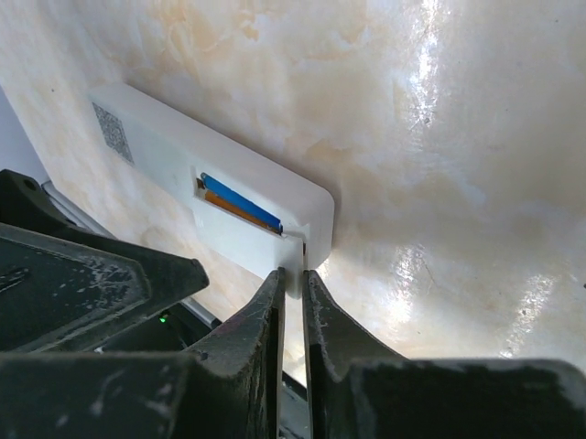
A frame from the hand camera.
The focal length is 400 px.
Which is the more faraway one, the spot at pixel (203, 315) or the spot at pixel (540, 66)?
Answer:
spot at pixel (203, 315)
distance camera the spot at pixel (450, 207)
Measure in mm. A rough figure will do. Number only.
Answer:
112
So how far away from us is the spot at pixel (88, 257) in this picture? Measure in mm. A rough figure will do. Number only.
Answer:
123
distance from camera to the spot at pixel (525, 219)? Measure in mm. A rough figure will do. Number only.
Answer:
98
Estimate the camera's range to the spot at pixel (485, 337). Measure in mm. A rough figure will do. Number only.
Answer:
127
Guess how far the spot at pixel (544, 156) is from the lens. Measure in mm. A rough figure will do. Number only.
Answer:
88
